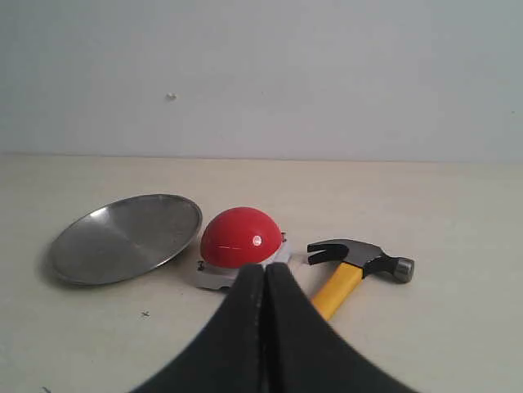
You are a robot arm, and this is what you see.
the hammer distance along gripper axis: 26.6 centimeters
the hammer left/right of gripper: right
